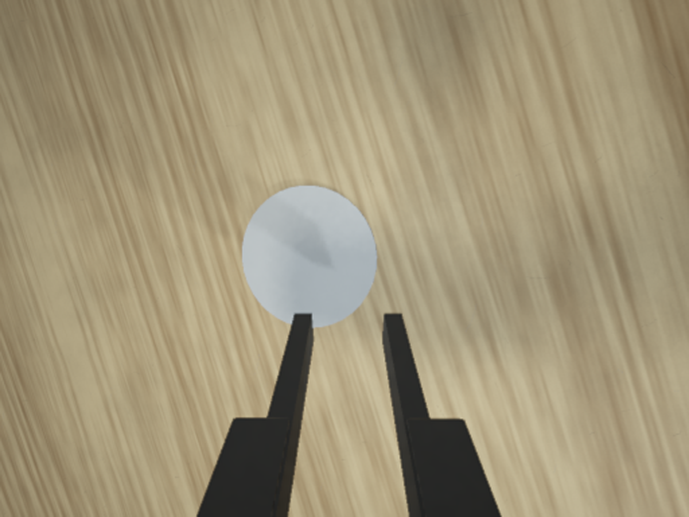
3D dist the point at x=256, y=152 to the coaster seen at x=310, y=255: 0.085 metres
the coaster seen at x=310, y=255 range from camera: 0.190 metres
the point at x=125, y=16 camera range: 0.212 metres
